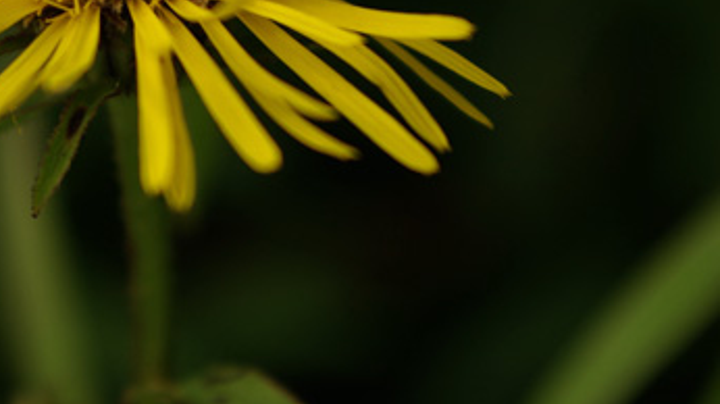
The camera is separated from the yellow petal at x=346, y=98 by 9 cm.
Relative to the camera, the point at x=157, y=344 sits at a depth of 10 cm.
